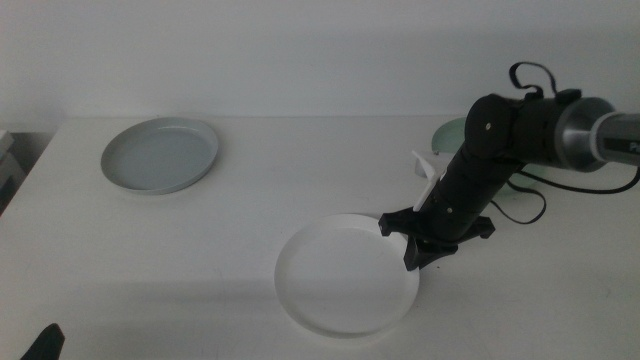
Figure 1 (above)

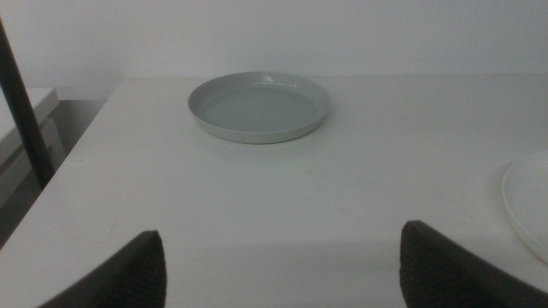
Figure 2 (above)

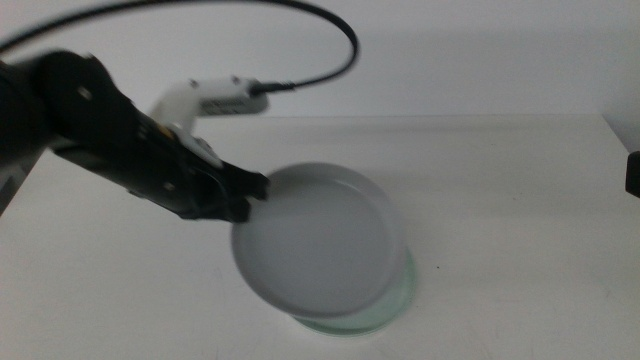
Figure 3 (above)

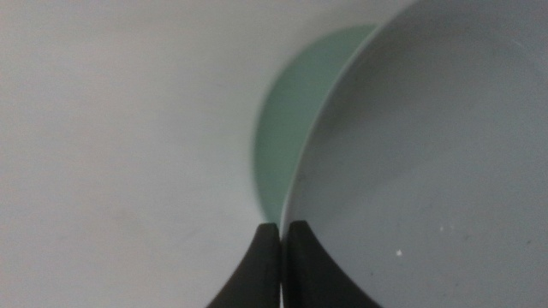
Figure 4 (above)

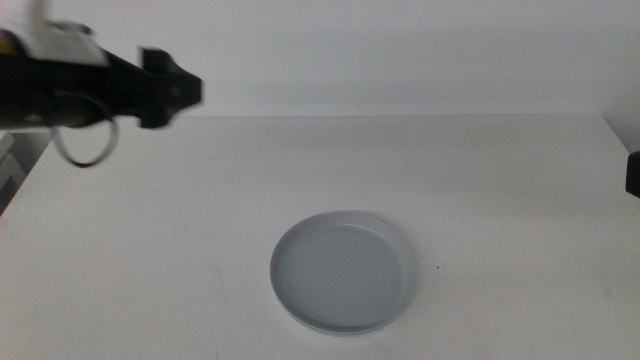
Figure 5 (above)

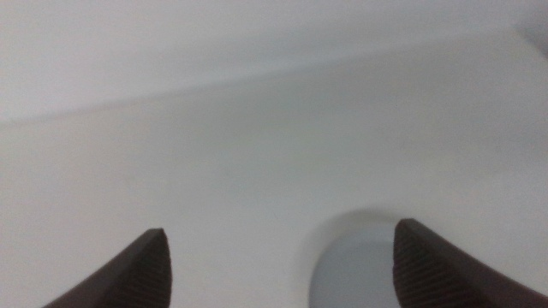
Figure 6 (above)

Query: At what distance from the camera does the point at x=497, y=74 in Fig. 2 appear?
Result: 63.4 centimetres
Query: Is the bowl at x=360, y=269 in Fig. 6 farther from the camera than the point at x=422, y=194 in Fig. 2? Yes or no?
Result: yes
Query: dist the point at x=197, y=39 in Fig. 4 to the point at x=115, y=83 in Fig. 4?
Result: 6.2 centimetres
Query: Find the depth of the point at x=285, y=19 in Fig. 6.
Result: 52.5 centimetres
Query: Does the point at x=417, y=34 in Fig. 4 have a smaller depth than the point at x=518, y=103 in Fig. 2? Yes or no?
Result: yes
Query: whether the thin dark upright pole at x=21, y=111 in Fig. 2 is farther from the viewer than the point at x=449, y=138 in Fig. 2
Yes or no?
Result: no
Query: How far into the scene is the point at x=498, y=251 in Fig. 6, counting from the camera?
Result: 47.2 centimetres
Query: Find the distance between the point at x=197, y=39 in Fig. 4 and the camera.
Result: 26.5 centimetres
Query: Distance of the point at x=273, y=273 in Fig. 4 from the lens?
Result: 8.9 centimetres
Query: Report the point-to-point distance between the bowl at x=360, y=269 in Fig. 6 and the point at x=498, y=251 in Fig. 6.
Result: 18.2 centimetres
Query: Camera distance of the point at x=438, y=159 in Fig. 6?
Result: 55.6 centimetres
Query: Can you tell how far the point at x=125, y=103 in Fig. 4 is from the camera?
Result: 24.5 centimetres
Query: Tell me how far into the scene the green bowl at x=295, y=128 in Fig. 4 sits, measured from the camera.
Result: 27.3 centimetres
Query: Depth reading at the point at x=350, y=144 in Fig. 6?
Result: 55.2 centimetres
